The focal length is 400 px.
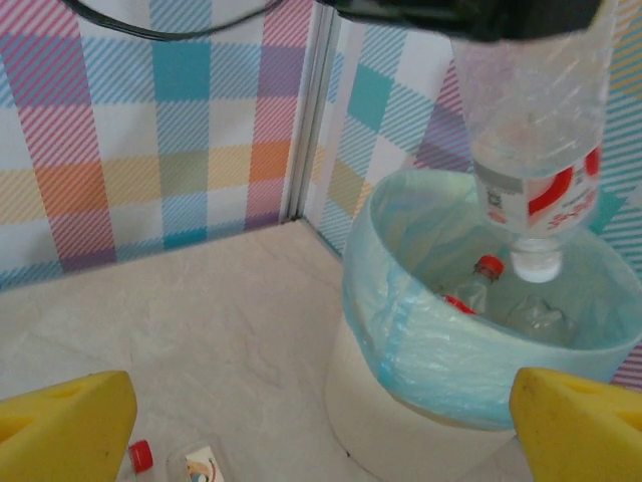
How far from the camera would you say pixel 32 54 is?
47.8 centimetres

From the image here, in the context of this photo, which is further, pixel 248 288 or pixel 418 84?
pixel 248 288

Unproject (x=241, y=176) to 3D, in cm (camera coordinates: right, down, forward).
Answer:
(-14.8, -13.1, 77.9)

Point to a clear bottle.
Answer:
(532,171)

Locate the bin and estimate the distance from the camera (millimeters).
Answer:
(401, 331), 308 millimeters

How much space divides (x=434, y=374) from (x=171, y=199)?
22.58 inches

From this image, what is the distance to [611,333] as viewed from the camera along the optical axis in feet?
1.12

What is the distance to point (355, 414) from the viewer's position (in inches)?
16.73

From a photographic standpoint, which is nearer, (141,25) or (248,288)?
(141,25)

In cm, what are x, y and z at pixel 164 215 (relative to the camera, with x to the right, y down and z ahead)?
(-28.3, -5.0, 73.0)

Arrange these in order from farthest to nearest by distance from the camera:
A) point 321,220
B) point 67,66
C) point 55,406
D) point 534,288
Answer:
point 321,220, point 67,66, point 534,288, point 55,406

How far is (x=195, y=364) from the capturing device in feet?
1.79

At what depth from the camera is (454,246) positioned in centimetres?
51.4

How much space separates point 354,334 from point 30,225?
0.55 meters

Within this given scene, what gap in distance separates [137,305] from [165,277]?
0.229 ft

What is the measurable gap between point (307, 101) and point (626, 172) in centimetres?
51.8

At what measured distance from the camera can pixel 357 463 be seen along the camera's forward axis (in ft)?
1.58

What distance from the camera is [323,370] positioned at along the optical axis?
1.890 ft

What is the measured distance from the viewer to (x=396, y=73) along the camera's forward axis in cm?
59.5
